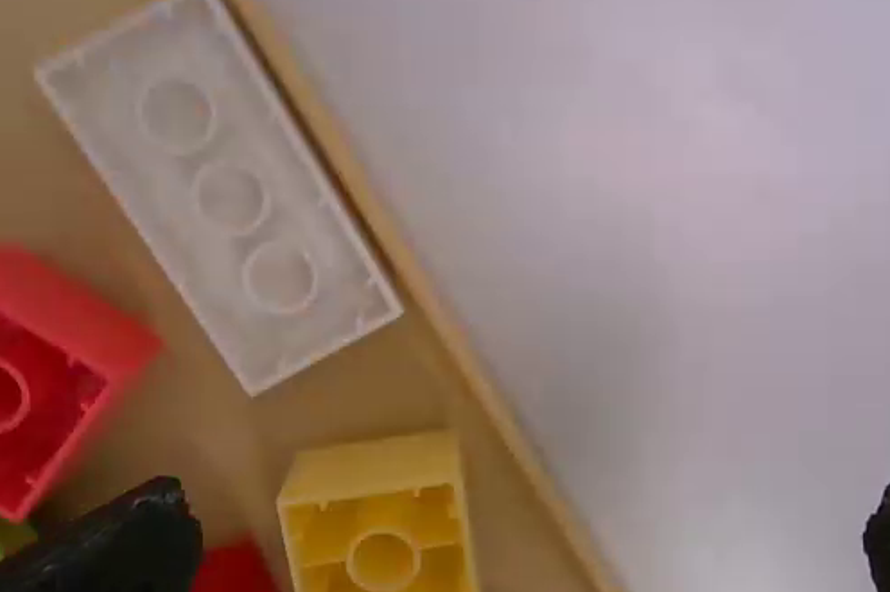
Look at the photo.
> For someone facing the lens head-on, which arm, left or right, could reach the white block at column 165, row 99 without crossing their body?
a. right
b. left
a
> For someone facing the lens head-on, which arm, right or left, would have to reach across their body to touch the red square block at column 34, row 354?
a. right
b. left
b
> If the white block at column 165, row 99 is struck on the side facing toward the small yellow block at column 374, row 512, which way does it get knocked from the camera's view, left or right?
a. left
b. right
a
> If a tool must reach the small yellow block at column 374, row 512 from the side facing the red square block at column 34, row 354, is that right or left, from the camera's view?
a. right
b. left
b
